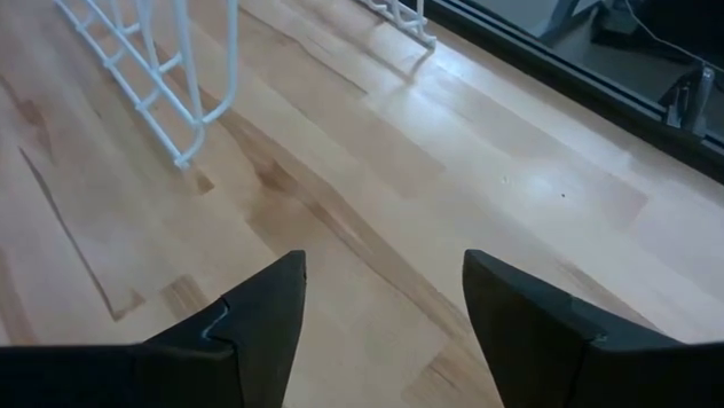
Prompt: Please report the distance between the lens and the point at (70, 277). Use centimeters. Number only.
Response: 21.2

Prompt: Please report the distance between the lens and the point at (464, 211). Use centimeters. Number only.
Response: 24.7

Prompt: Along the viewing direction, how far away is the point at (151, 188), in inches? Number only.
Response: 9.8

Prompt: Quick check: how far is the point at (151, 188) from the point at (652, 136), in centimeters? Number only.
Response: 37.0

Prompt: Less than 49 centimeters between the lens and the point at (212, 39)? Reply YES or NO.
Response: YES

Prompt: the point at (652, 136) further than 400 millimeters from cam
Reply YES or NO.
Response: NO

